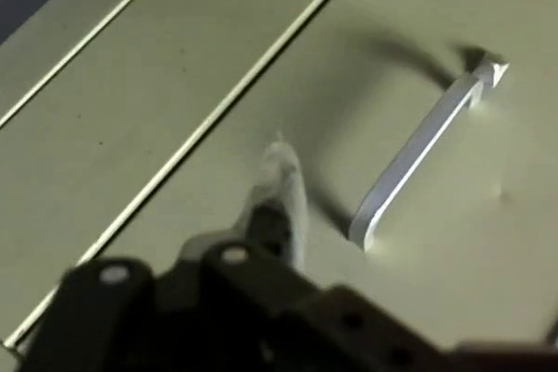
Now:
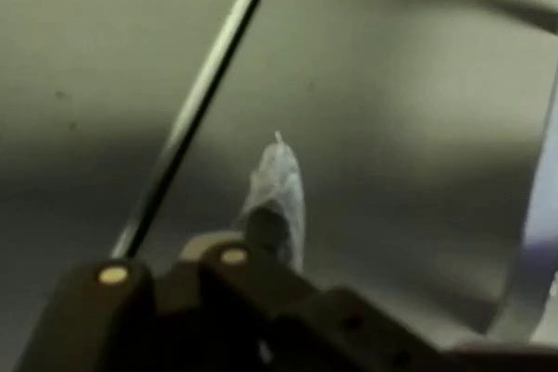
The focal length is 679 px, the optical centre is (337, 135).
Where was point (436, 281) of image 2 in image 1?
[334, 211]
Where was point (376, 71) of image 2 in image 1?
[349, 92]
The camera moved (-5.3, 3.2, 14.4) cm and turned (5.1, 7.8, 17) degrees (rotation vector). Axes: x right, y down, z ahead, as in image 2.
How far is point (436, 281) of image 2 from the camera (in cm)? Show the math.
In image 1: (334, 211)
Lens distortion: small
Without the rotation = (334, 211) rotated by (-5.1, -7.8, -17) degrees = (274, 284)
Shift in x = 274 - 436 = -162 px
Pixels from centre = 274 - 337 = -63 px
Depth = (focal length * move right - pixels from centre * move ahead) / shift = (679 * (-5.3) - (-63) * 14.4) / (-162) = (-3598.7 - (-907.2)) / (-162) = -2691.5 / (-162) = 16.6 cm
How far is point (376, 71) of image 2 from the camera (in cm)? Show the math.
In image 1: (349, 92)
Lens distortion: small
Without the rotation = (349, 92) rotated by (-5.1, -7.8, -17) degrees = (253, 164)
Shift in x = 253 - 376 = -123 px
Pixels from centre = 253 - 337 = -84 px
Depth = (focal length * move right - pixels from centre * move ahead) / shift = (679 * (-5.3) - (-84) * 14.4) / (-123) = (-3598.7 - (-1209.6)) / (-123) = -2389.1 / (-123) = 19.4 cm
